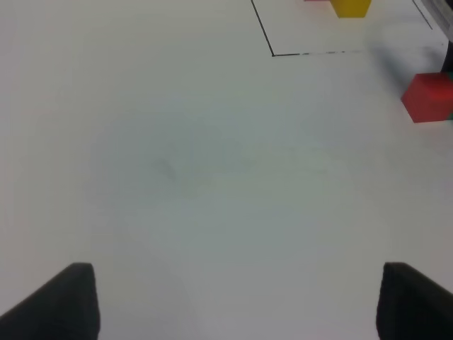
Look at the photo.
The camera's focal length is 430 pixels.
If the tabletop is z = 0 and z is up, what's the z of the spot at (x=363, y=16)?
0.0 centimeters

